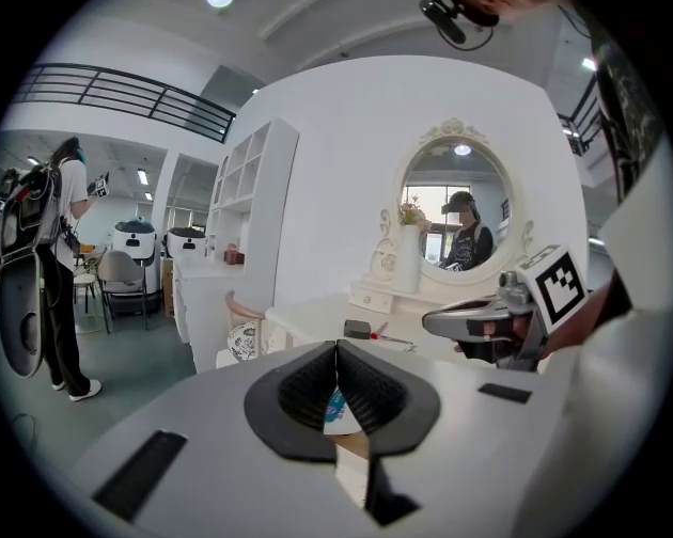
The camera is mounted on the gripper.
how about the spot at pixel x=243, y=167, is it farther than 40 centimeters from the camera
yes
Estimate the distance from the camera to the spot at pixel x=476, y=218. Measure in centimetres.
49.9
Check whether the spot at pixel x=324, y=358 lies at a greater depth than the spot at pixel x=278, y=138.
no
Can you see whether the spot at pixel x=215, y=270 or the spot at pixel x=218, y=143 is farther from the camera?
spot at pixel x=218, y=143
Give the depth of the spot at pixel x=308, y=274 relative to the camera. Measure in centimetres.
96.2
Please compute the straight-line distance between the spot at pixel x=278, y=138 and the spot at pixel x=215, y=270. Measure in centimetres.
102.1
